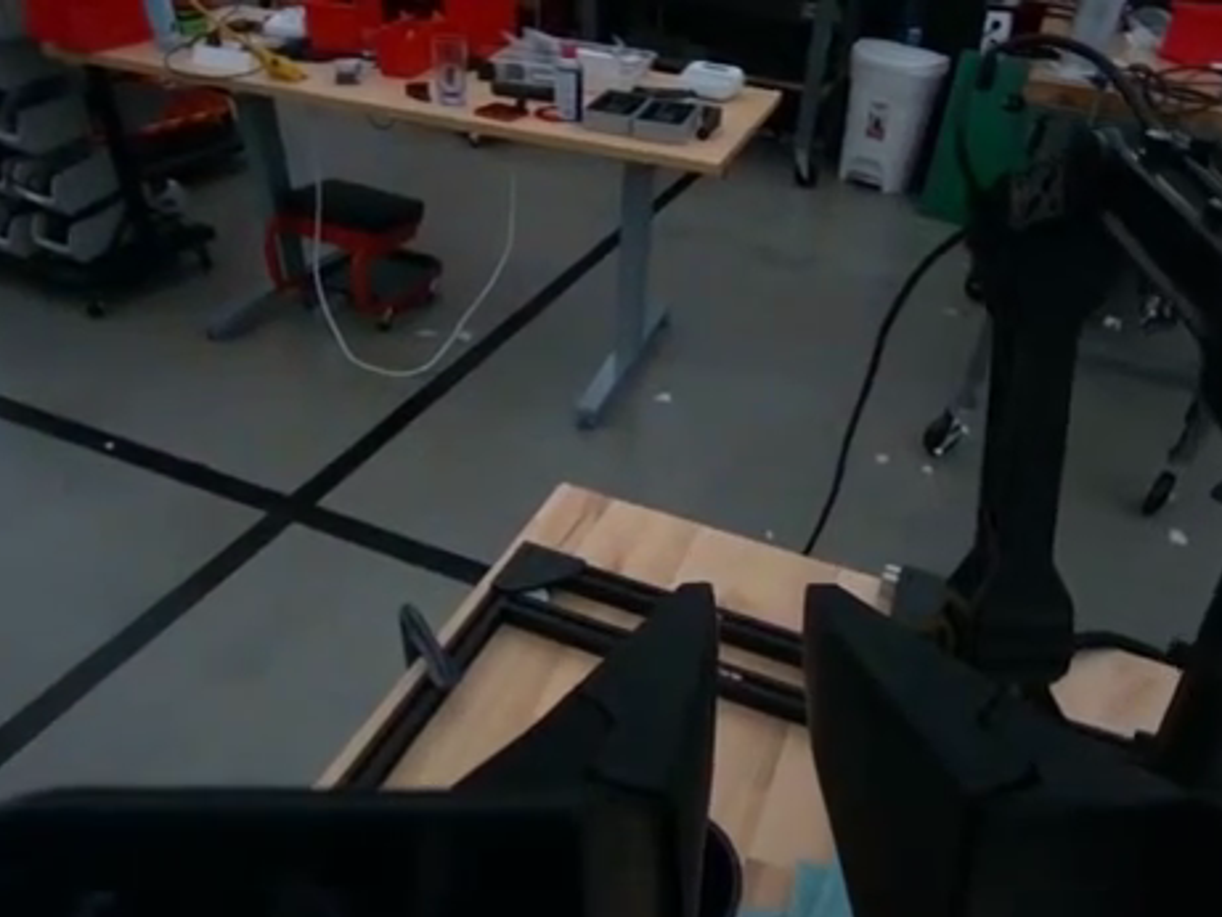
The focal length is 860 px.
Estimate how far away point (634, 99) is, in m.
2.286
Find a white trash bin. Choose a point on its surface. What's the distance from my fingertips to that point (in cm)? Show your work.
Where the fingertips would meet: pixel (775, 636), depth: about 11.0 cm
White trash bin: pixel (897, 70), depth: about 436.2 cm
Forward = object depth - fingertip depth = 436.2 - 11.0 = 425.2 cm
Right of the fingertips: about 102.2 cm
Down from the fingertips: about -214.6 cm
Total distance = sqrt(forward^2 + right^2 + down^2) = sqrt(425.2^2 + 102.2^2 + (-214.6)^2) = 487.1 cm
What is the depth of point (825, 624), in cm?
9.4
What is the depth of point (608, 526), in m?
0.827
